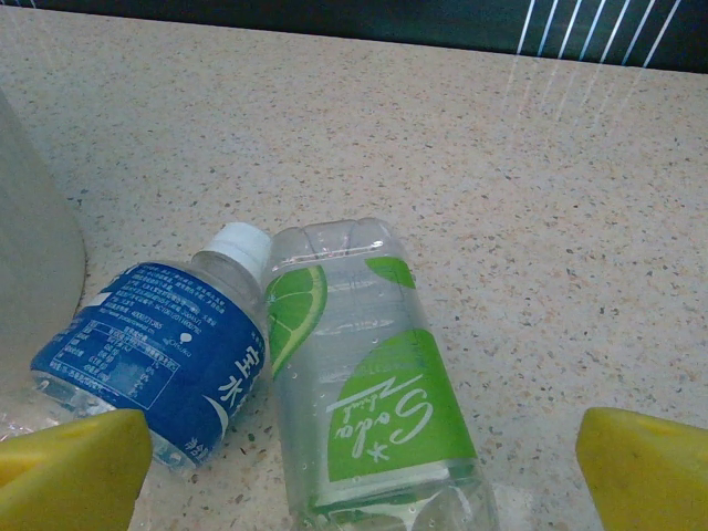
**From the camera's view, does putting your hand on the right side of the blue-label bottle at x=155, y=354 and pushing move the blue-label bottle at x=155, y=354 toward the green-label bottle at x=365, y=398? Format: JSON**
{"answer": "no"}

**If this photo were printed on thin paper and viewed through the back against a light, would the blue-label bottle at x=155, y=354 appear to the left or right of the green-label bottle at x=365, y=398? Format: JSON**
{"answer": "right"}

